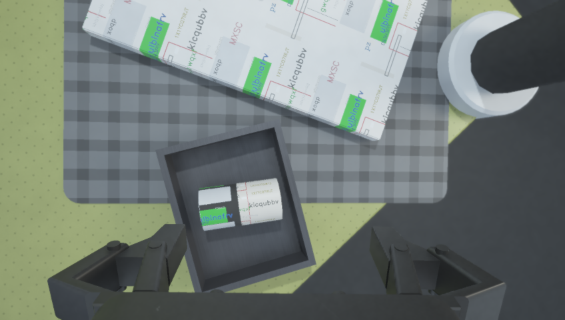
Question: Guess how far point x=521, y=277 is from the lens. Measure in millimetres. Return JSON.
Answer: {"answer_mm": 1254}

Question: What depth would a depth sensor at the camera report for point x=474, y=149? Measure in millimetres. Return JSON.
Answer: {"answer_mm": 1221}

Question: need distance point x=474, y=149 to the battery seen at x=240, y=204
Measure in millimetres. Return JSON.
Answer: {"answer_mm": 1195}

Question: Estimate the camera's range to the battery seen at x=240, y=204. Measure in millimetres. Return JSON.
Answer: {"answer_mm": 259}

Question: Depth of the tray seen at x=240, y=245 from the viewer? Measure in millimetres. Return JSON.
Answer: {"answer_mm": 292}

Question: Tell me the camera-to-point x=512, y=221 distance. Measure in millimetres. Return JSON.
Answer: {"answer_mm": 1245}

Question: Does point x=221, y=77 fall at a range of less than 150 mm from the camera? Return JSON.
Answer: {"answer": false}

